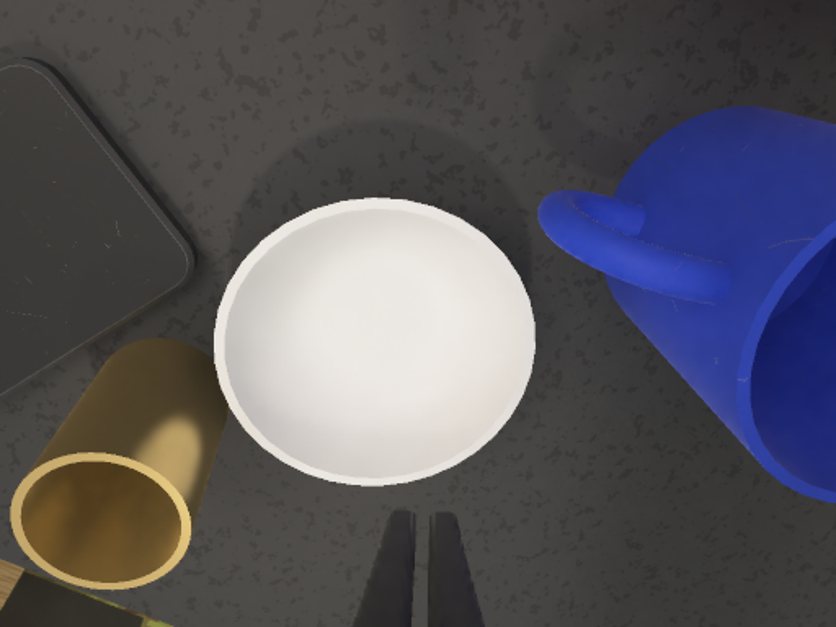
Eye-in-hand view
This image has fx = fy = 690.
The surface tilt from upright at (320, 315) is 90 degrees.
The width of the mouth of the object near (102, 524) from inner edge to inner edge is 1.6 inches.
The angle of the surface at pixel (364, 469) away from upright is 19 degrees.
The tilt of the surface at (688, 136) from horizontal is 90 degrees.
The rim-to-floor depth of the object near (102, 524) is 2.5 inches.
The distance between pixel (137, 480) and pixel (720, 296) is 7.3 inches.
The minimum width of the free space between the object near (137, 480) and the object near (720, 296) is 4.5 inches.
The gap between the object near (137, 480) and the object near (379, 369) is 0.3 inches.
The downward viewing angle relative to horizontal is 66 degrees.
